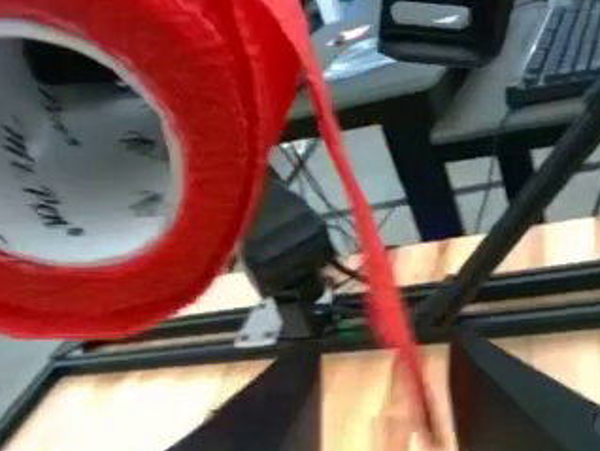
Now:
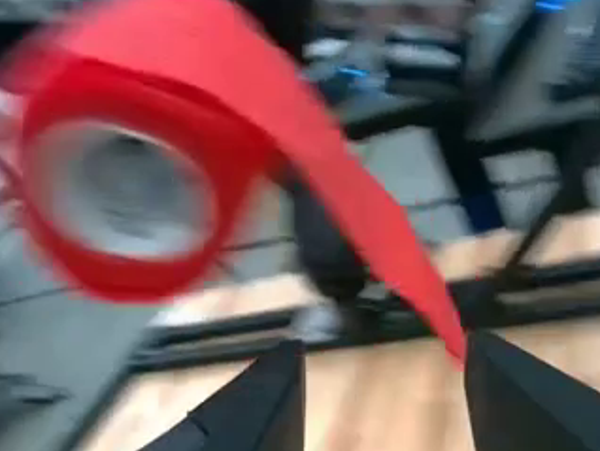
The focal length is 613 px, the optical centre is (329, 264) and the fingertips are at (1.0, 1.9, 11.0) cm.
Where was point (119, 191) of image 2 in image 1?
[28, 158]
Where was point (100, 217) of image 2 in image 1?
[21, 203]
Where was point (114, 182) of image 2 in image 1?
[18, 141]
